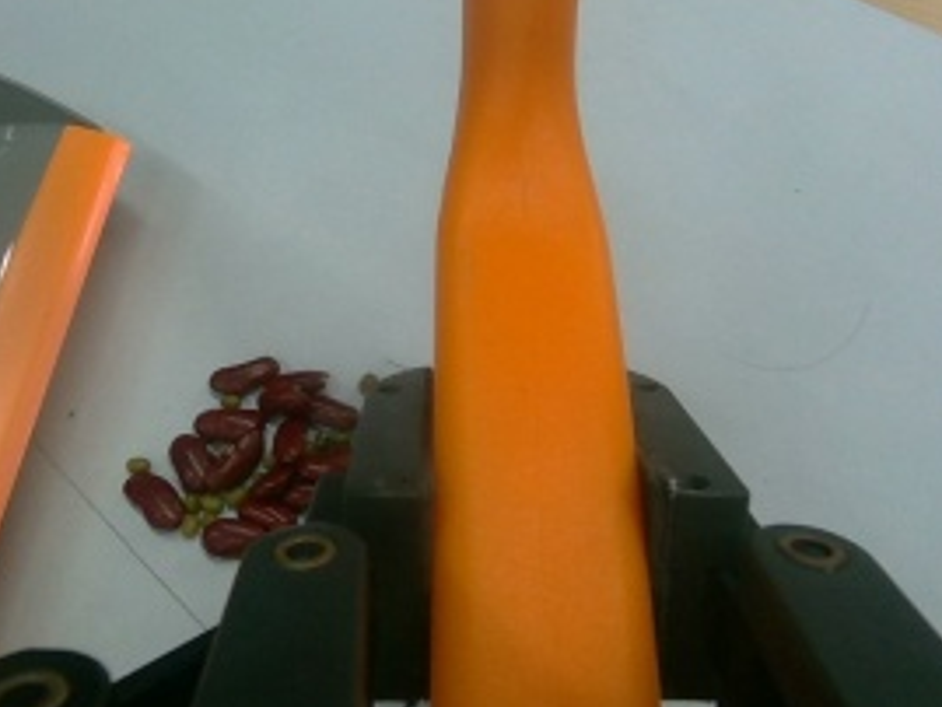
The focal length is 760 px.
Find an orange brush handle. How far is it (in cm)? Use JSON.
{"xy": [544, 694], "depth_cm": 7.2}
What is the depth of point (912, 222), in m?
0.221
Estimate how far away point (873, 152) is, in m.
0.235
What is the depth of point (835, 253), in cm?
21.5
